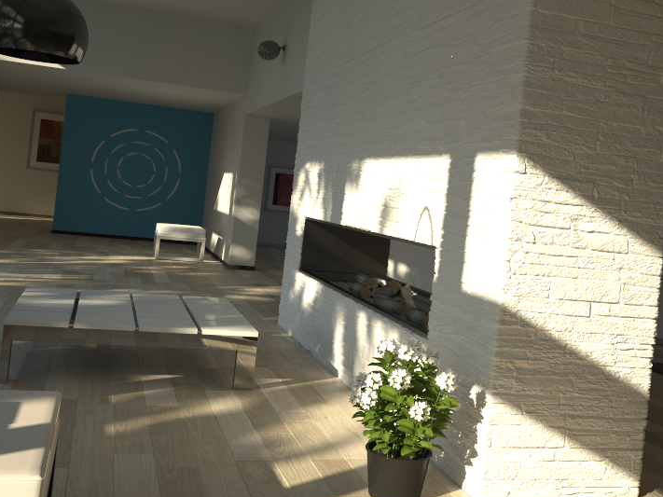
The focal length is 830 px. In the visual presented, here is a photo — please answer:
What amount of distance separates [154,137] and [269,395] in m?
9.84

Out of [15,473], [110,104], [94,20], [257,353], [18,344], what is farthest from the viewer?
[110,104]

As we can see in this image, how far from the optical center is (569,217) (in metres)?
3.05

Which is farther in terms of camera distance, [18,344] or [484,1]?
[18,344]

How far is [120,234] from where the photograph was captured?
13499mm

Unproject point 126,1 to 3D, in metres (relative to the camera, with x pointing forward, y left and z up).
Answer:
(9.66, 2.39, 2.88)

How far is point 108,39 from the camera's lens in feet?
32.5

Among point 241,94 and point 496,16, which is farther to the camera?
point 241,94

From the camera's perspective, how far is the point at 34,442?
2134mm

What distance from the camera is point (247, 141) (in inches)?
411

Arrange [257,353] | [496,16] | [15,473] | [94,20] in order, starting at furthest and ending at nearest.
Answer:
[94,20], [257,353], [496,16], [15,473]

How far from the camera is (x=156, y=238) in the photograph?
1127 centimetres

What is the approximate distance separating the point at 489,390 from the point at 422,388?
0.90 ft

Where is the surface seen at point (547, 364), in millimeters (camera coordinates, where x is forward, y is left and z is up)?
(3087, -811, -433)

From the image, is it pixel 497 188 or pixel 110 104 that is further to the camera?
pixel 110 104

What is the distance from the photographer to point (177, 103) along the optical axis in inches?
502

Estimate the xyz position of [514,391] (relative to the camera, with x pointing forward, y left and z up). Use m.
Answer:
(3.05, -0.67, -0.53)

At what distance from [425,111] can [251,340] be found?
1.51m

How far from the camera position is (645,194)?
10.3ft

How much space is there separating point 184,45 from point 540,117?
7.85 m

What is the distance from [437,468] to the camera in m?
3.40

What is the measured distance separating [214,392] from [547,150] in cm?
219

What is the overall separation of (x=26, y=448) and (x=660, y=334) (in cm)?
671
